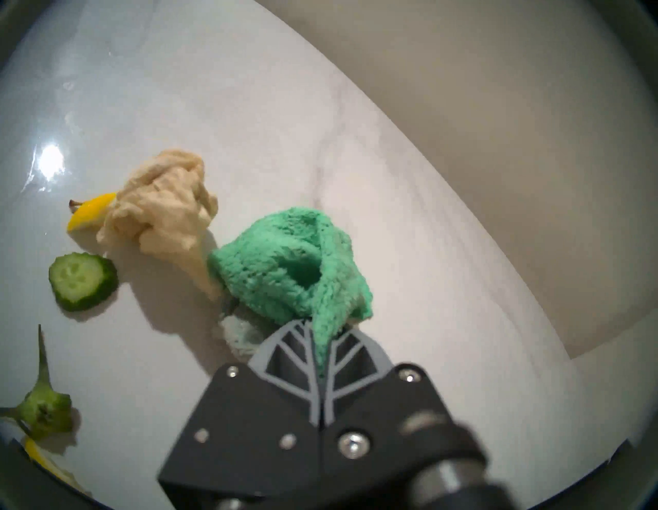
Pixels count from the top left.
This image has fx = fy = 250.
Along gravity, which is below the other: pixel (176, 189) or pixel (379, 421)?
pixel (176, 189)
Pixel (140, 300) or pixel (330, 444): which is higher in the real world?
pixel (330, 444)
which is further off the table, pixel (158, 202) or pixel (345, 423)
pixel (345, 423)
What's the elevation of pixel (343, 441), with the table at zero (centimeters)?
about 7.6 cm
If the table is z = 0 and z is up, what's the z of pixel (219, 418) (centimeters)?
about 5.7 cm
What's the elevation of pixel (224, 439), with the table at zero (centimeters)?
about 6.1 cm
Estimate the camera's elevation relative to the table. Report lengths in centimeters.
about 12.6 cm
